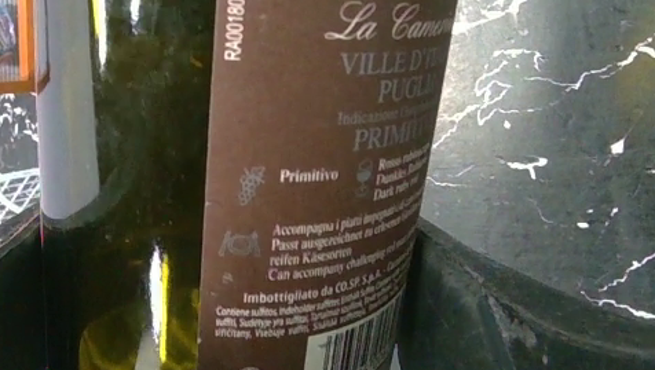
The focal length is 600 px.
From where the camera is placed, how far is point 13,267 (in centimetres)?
10.2

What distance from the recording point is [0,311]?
0.317 ft

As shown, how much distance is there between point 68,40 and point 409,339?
3.61 inches

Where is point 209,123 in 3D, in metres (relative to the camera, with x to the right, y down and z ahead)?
(-0.016, -0.008, 0.080)

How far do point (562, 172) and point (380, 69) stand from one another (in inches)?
7.84

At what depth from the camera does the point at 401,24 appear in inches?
3.32

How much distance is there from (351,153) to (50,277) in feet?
0.192

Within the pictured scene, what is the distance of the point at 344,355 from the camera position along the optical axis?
101 mm

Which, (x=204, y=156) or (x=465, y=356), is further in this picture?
(x=465, y=356)

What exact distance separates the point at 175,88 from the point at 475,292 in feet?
0.186

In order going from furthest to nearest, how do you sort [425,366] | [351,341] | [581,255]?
[581,255] → [425,366] → [351,341]

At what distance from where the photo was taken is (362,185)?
0.296ft

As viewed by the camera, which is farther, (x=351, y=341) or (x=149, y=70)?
(x=351, y=341)

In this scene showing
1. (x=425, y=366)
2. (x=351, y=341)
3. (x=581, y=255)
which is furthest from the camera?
(x=581, y=255)

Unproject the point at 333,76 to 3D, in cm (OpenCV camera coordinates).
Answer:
(0.1, -1.5, 8.1)

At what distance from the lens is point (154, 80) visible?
79 millimetres

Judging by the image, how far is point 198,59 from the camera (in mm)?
77

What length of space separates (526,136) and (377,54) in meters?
0.201

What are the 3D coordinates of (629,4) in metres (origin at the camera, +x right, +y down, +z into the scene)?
(0.112, -0.068, 0.237)

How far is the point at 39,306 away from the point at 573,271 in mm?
220

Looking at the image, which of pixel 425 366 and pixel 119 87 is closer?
pixel 119 87

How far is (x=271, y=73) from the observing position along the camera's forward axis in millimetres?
79

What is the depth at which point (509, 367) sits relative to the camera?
88mm
